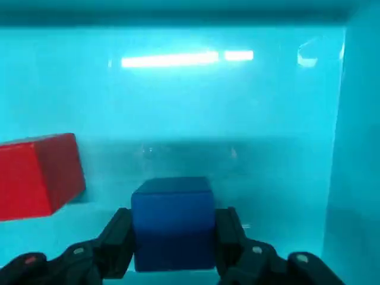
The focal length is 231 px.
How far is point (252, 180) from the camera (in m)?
0.191
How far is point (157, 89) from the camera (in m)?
0.179
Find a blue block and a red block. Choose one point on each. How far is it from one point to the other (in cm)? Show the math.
Blue block: at (173, 223), depth ≈ 12.2 cm
Red block: at (38, 175), depth ≈ 13.8 cm
Gap across the image ≈ 8.6 cm
Depth gap = 13.8 - 12.2 = 1.6 cm
Straight-line distance = √(gap across the image² + depth gap²) = √(8.6² + 1.6²) = 8.7 cm
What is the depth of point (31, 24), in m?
0.171
